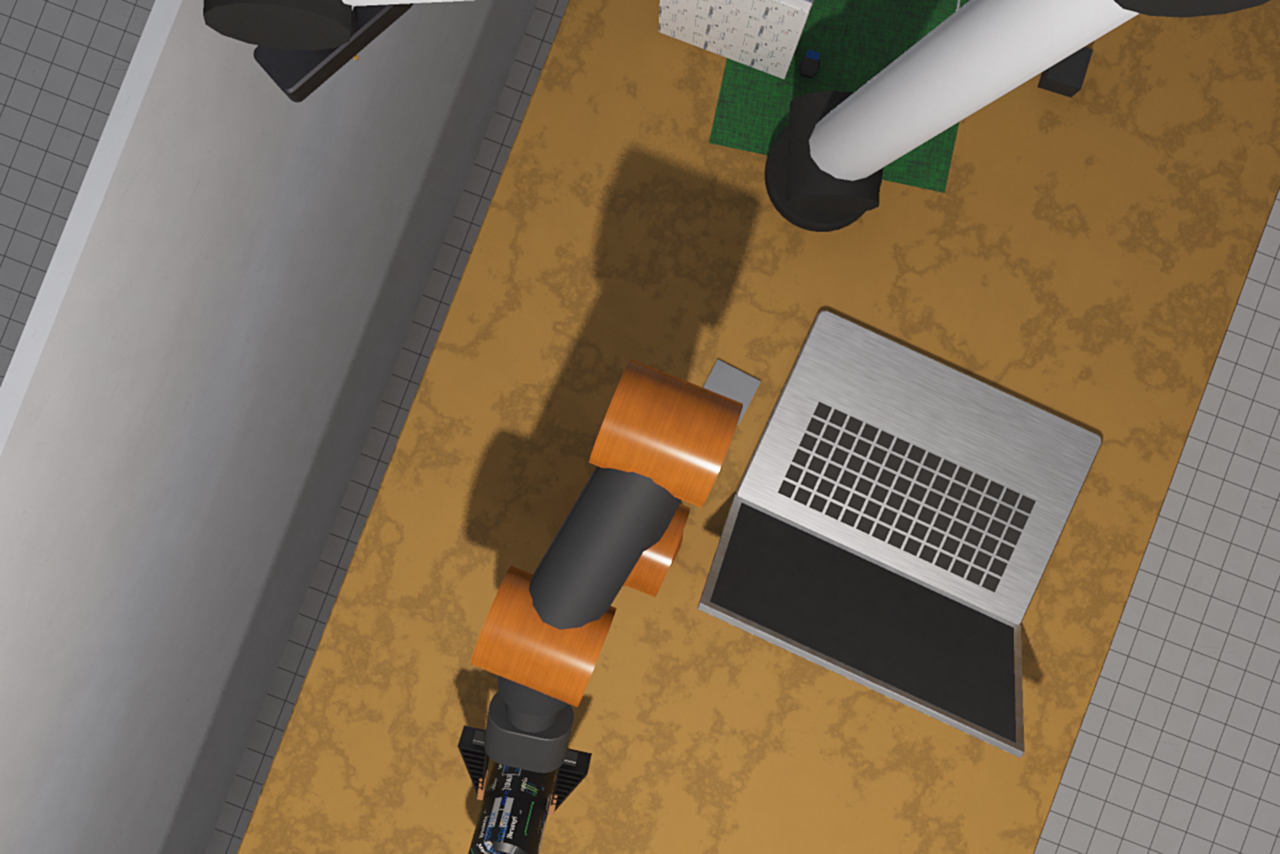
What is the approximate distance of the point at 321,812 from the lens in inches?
59.52

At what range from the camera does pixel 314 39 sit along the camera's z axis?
0.945 m

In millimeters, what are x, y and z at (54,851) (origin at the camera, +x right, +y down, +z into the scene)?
(-682, 494, 1594)

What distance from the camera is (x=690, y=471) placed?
3.719 ft

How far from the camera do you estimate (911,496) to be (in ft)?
4.957

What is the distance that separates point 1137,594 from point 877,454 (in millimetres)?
1151

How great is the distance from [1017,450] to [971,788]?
377 millimetres

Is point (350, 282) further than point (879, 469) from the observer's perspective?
Yes

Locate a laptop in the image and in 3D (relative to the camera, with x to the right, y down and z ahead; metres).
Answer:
[900, 526], at (0.287, 0.110, 1.510)

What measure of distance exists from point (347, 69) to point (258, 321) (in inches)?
12.15

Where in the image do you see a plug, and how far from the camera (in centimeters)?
(809, 64), 153.0 centimeters

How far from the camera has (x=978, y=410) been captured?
151.5 centimetres

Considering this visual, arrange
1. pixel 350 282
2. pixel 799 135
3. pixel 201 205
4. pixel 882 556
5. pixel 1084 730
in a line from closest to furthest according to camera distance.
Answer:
1. pixel 201 205
2. pixel 799 135
3. pixel 882 556
4. pixel 350 282
5. pixel 1084 730

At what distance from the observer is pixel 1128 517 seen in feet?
4.997

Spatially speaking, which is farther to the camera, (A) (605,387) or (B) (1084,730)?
(B) (1084,730)

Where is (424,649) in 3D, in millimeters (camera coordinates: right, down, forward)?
(-239, 247, 1518)

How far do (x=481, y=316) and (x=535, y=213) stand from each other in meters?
0.131

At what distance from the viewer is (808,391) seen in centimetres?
151.6

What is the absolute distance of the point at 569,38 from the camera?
1542 millimetres
